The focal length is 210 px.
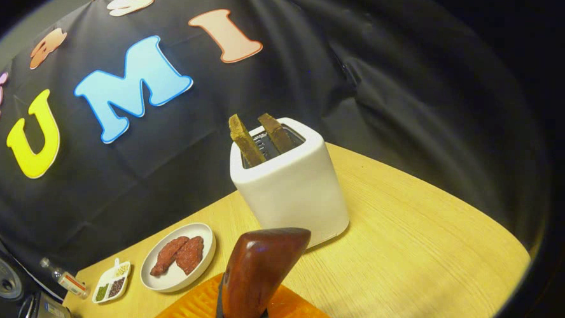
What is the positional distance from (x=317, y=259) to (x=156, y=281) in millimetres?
322

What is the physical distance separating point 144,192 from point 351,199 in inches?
23.04

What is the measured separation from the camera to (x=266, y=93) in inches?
25.89

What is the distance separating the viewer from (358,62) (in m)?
0.614

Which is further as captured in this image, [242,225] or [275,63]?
[275,63]

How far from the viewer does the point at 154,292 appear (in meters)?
0.258

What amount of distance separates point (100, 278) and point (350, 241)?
2.211ft

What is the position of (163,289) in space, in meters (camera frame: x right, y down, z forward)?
(-0.195, 0.250, 0.234)

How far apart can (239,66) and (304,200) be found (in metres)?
0.567

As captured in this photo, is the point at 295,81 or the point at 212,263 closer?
the point at 212,263

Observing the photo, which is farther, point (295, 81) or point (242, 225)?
point (295, 81)

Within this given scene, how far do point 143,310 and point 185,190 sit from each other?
0.435 m

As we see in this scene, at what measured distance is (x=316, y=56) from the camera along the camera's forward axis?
0.648 metres

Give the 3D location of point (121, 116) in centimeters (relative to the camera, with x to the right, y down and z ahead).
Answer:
(-46.9, -17.1, 46.5)

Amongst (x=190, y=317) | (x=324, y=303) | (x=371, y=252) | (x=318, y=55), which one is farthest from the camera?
(x=318, y=55)

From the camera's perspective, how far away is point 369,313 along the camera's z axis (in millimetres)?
147

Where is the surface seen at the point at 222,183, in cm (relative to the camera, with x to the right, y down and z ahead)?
(-19.6, 8.8, 63.8)

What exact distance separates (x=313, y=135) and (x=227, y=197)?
391 millimetres

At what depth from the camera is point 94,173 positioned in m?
0.434

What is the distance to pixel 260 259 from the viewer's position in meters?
0.066

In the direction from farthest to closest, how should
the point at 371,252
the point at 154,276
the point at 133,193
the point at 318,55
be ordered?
the point at 318,55 > the point at 133,193 > the point at 154,276 > the point at 371,252

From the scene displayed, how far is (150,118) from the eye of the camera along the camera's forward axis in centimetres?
50.8

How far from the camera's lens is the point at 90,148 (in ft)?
1.384
